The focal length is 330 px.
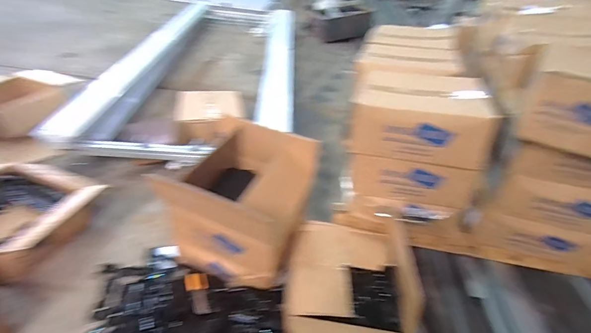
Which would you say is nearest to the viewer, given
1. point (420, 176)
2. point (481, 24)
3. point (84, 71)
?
point (420, 176)

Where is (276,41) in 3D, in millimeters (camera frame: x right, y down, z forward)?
(-120, -808, 2131)

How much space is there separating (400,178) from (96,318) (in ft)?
2.831

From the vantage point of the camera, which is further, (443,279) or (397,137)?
(443,279)

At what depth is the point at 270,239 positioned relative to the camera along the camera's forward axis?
2.494ft

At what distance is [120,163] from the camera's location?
1.407 meters

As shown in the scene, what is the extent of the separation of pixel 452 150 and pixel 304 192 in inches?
15.25

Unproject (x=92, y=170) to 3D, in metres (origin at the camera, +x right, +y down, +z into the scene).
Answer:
(-0.814, 0.017, 1.323)

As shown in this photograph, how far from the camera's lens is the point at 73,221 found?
1035 millimetres

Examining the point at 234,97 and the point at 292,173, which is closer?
the point at 292,173

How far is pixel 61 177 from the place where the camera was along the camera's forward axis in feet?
3.811

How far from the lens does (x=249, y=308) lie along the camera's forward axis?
2.845 ft

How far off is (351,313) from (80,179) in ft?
3.443

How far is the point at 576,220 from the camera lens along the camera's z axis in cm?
82.4

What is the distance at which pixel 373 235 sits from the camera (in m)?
1.002

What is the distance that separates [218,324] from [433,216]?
0.623m

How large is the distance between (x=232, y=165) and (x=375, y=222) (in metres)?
0.460

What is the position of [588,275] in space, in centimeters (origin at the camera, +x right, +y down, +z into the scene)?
(87.2, 32.4, 98.4)

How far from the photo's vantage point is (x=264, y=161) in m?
0.954

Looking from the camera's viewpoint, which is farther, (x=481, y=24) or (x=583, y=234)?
(x=481, y=24)

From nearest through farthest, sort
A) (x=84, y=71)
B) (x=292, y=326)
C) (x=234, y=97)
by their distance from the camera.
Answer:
(x=292, y=326), (x=234, y=97), (x=84, y=71)

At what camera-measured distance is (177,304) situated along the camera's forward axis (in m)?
0.839

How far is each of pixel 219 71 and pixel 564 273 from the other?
6.998 feet
